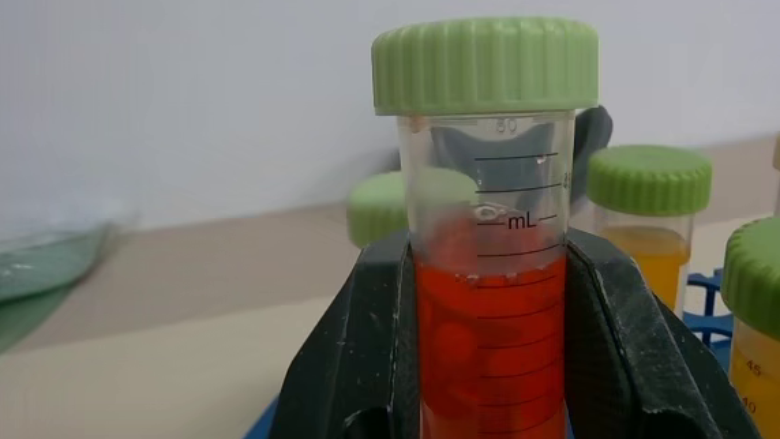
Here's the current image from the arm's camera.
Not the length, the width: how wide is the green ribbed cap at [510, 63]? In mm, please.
12 mm
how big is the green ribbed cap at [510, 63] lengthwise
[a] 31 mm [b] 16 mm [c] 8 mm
a
